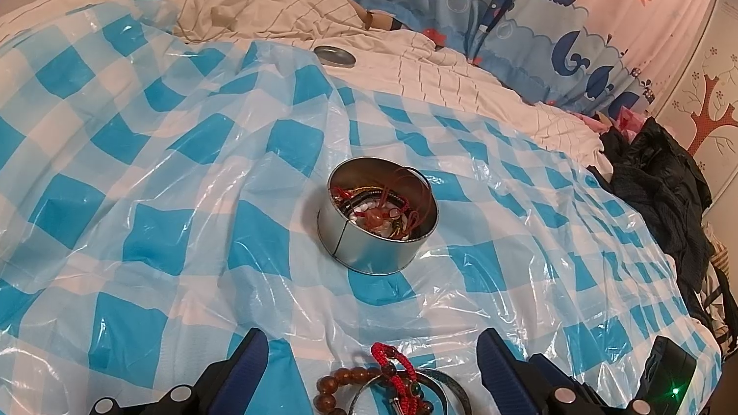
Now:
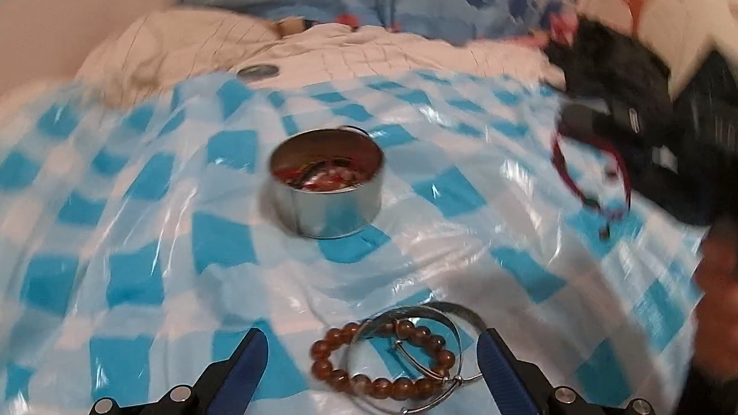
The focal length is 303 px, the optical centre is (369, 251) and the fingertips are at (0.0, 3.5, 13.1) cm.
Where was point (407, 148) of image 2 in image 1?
[456, 207]
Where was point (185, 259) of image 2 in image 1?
[216, 241]
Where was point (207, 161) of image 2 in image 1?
[267, 147]
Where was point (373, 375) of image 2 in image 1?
out of view
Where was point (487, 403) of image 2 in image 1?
out of view
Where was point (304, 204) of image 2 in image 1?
[352, 236]
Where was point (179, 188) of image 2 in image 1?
[230, 162]
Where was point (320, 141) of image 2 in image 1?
[383, 170]
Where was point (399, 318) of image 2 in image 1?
[401, 376]
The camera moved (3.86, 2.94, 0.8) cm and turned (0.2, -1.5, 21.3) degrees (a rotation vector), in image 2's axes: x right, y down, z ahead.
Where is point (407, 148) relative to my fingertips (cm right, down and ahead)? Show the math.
In image 1: (456, 207)
Lens distortion: small
Corrected for the turn = (456, 207) rotated by (-0.2, 1.5, -21.3) degrees = (442, 178)
Shift in x = 442 - 407 = 35 px
Pixels from centre = 442 - 369 = 73 px
Depth = (focal length × move right - pixels from centre × move ahead) / shift = (303 × 3.86 - 73 × 0.8) / 35 = (1169.58 - 58.4) / 35 = 1111.18 / 35 = 31.7 cm
Right of the camera ≈ 4.1 cm
Down from the camera ≈ -11.3 cm
Offset = (right, down, depth) - fingertips = (4.1, -11.3, 31.7) - (0.0, 3.5, 13.1) = (4.1, -14.8, 18.6) cm
Between the fingers? no
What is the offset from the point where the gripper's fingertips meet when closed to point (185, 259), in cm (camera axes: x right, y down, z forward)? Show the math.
In image 1: (216, 241)
Lens distortion: too large to triangulate
Estimated depth ≈ 20.7 cm
Right of the camera ≈ -14.5 cm
Down from the camera ≈ 0.6 cm
Offset = (right, down, depth) - fingertips = (-14.5, 0.6, 20.7) - (0.0, 3.5, 13.1) = (-14.5, -2.9, 7.6) cm
Between the fingers? no
